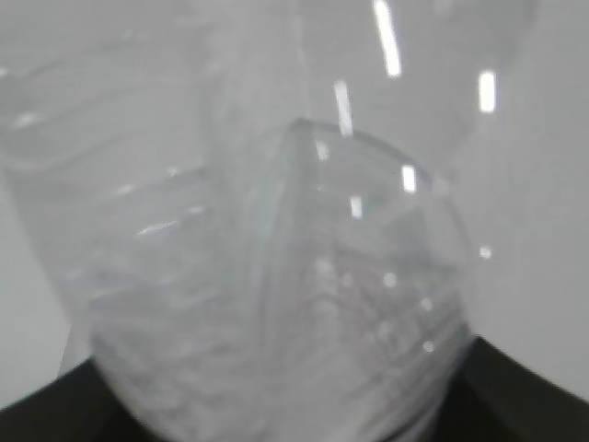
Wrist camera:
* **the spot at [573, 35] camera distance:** 0.26 m.
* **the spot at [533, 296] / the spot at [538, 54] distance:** 0.14 m.
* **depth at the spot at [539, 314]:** 0.24 m.
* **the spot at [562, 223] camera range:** 0.24 m.
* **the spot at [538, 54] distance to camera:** 0.26 m.
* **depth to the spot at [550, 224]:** 0.24 m.
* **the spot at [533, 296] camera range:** 0.24 m.
